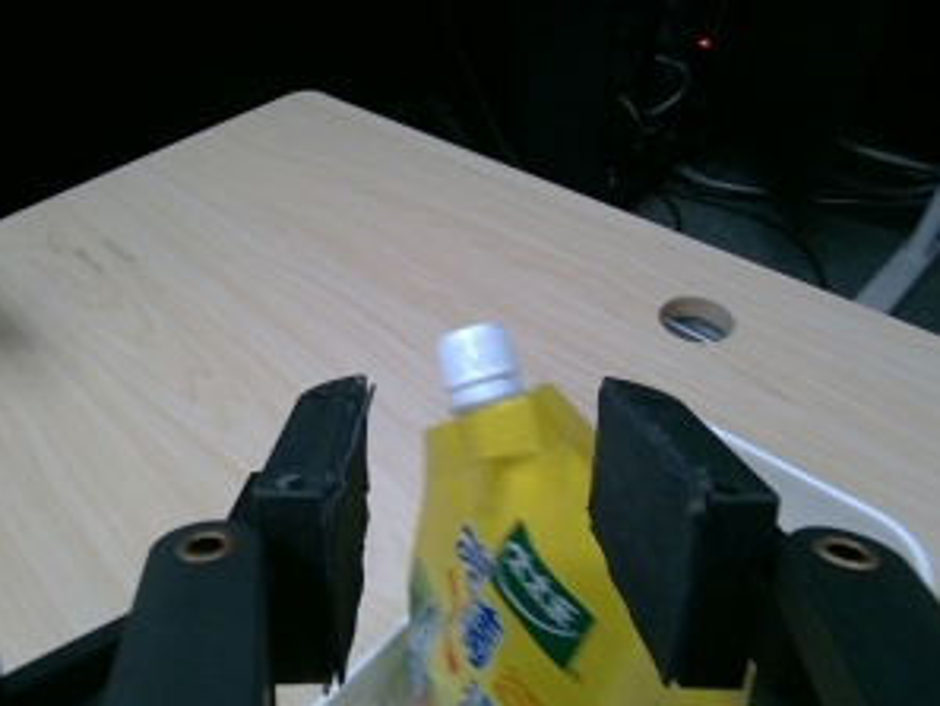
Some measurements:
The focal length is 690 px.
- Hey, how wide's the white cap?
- 0.7 in.
